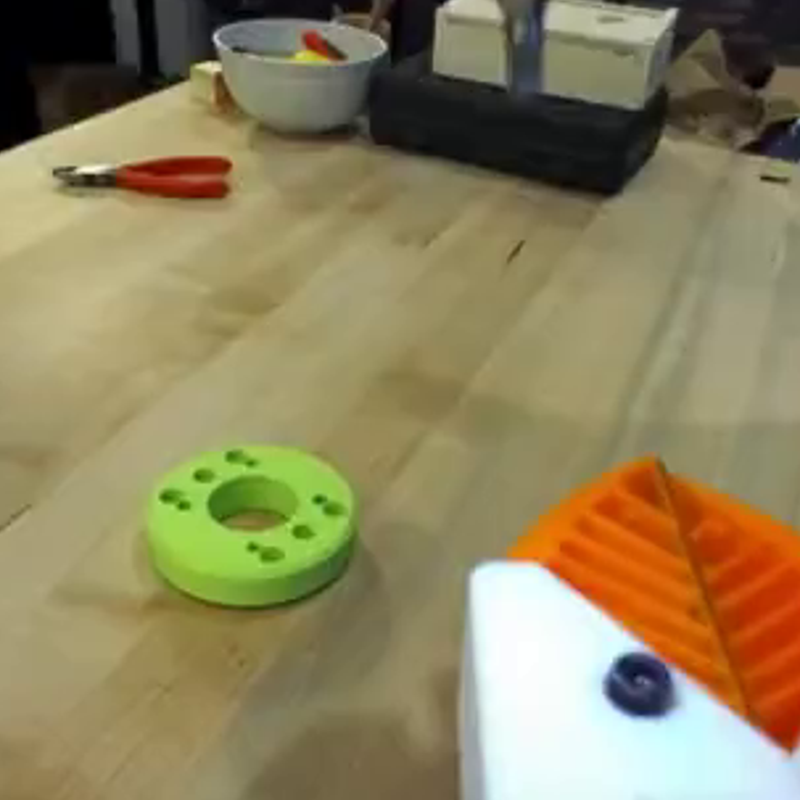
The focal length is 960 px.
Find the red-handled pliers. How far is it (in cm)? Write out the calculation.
Pixel: (183, 178)
Opposite edges: (56, 176), (223, 176)
Apparent span = 223 − 56 = 167 px
Physical span ≈ 12.4 cm
Depth = focal length × physical span / apparent span = 960 × 12.4 / 167 = 71.3 cm
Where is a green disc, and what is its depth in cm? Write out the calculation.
Pixel: (241, 563)
Opposite edges: (146, 526), (355, 526)
Apparent span = 355 − 146 = 209 px
Physical span ≈ 8.5 cm
Depth = focal length × physical span / apparent span = 960 × 8.5 / 209 = 39.0 cm
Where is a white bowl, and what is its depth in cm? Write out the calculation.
Pixel: (302, 96)
Opposite edges: (225, 76), (370, 76)
Apparent span = 370 − 225 = 145 px
Physical span ≈ 12.4 cm
Depth = focal length × physical span / apparent span = 960 × 12.4 / 145 = 82.1 cm
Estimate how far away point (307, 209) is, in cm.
72.8
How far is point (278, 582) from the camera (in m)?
0.379
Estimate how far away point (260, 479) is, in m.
0.425
